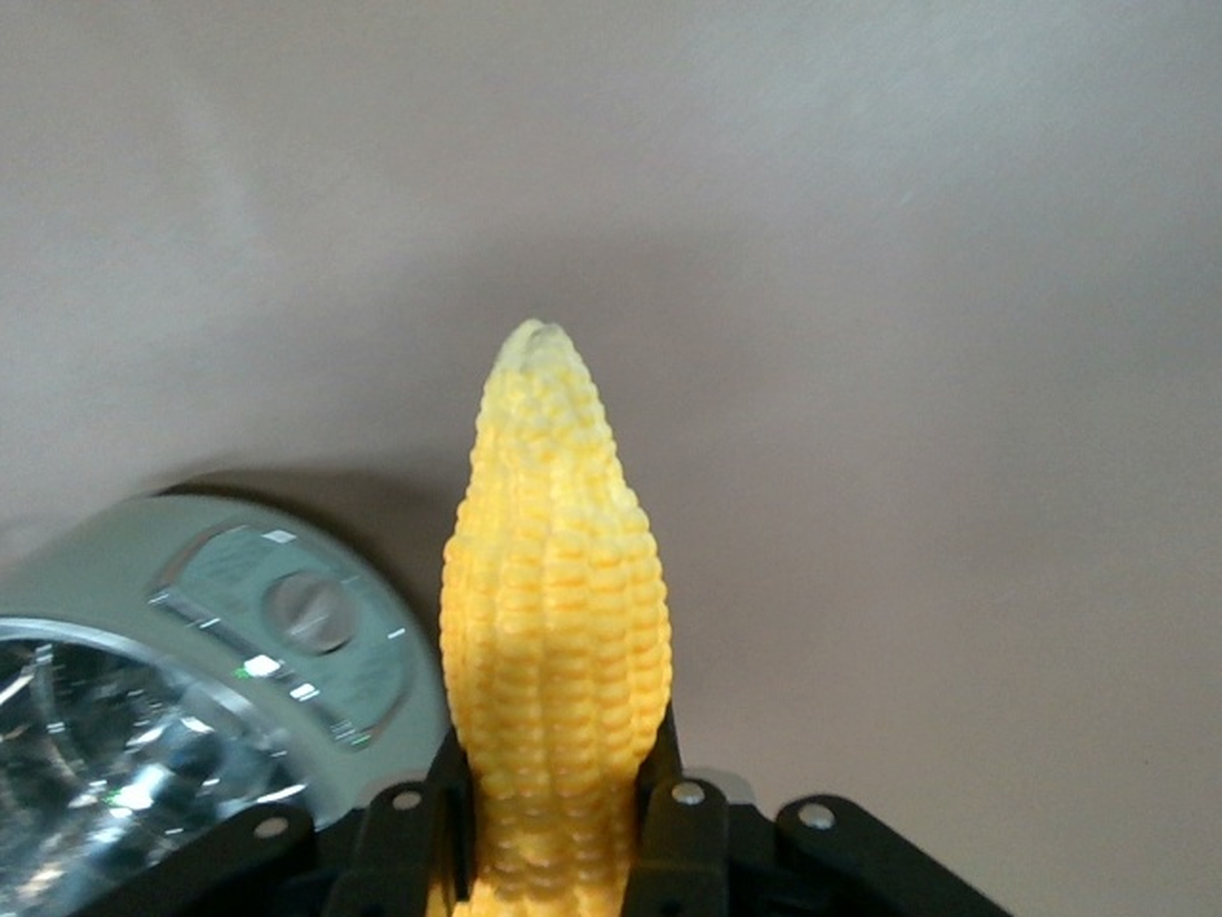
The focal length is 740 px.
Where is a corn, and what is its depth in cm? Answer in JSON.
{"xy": [554, 572], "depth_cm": 11.9}
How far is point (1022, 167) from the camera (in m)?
0.312
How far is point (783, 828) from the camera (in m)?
0.108
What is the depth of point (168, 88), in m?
0.332
